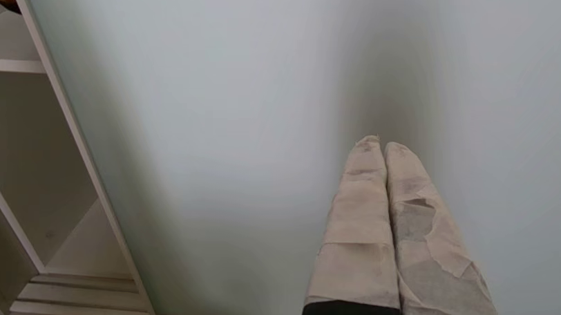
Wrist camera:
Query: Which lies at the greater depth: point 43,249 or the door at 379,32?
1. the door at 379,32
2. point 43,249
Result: 2
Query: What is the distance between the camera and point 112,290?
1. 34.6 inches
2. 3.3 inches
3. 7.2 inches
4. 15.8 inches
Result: 1
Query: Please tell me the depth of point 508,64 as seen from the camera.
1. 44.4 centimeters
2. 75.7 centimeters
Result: 1
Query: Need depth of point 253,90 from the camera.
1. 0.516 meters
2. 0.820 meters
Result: 1
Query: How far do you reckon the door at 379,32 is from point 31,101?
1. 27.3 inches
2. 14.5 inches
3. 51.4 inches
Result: 1
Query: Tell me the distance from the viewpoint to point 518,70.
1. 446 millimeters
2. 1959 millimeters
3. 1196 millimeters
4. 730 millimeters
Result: 1
